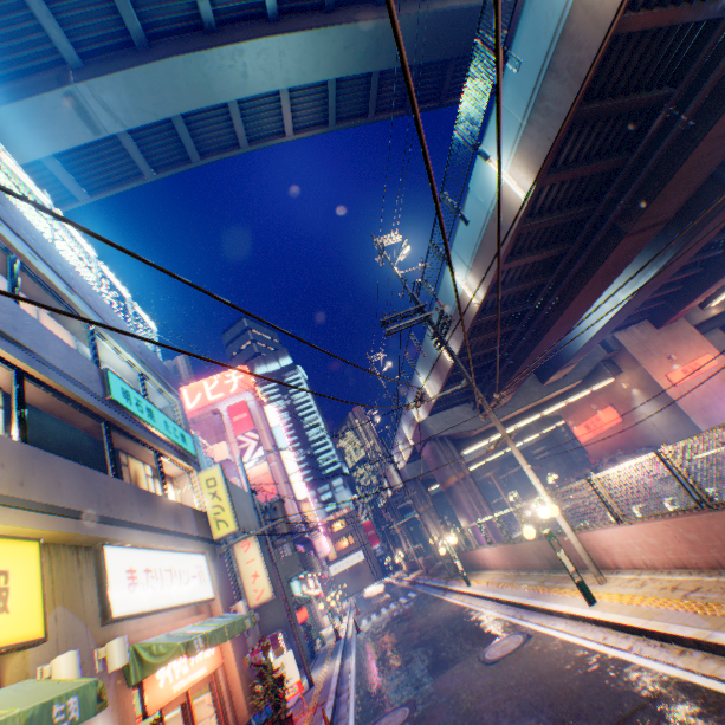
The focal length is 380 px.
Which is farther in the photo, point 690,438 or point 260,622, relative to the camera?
point 260,622

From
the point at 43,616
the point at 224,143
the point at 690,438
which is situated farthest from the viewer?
the point at 224,143

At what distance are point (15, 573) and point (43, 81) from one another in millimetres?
19471

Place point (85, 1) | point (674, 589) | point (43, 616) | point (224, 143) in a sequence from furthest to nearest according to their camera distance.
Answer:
point (224, 143) > point (85, 1) > point (674, 589) > point (43, 616)

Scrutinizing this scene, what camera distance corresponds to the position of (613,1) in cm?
714

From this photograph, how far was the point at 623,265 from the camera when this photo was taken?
14486 mm

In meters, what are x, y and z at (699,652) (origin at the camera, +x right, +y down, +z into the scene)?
(4.91, 4.21, 5.46)

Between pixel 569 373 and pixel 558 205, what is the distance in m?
19.4

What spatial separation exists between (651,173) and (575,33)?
16.3 feet

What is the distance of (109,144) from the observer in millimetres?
18639

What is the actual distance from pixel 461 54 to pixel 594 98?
15763 mm

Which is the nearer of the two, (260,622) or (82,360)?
(82,360)

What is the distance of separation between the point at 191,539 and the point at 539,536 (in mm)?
11157

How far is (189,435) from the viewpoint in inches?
578

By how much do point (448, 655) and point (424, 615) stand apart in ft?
25.7

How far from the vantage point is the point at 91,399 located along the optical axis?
8.65 metres

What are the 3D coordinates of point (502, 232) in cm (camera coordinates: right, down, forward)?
(464, -432, 1244)

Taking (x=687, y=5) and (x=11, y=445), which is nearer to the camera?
(x=11, y=445)

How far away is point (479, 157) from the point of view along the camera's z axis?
12.1 m

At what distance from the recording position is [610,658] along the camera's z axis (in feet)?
21.5

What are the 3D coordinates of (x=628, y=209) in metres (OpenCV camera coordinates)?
(8.41, -4.82, 11.77)

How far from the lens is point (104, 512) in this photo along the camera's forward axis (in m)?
7.43

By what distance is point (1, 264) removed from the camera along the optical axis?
823 cm
